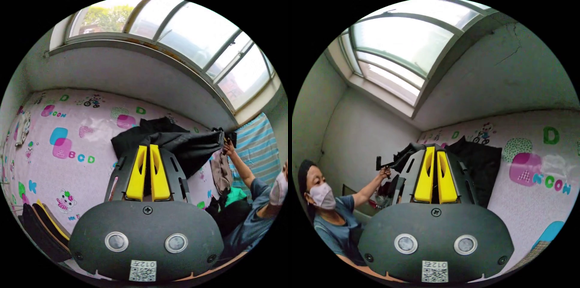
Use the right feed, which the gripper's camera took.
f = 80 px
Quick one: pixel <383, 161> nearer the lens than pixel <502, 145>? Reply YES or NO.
NO.
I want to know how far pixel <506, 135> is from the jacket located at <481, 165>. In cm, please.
~21.3 cm.
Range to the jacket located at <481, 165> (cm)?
~32.3 cm.
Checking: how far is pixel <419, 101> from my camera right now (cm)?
~72.7 cm.
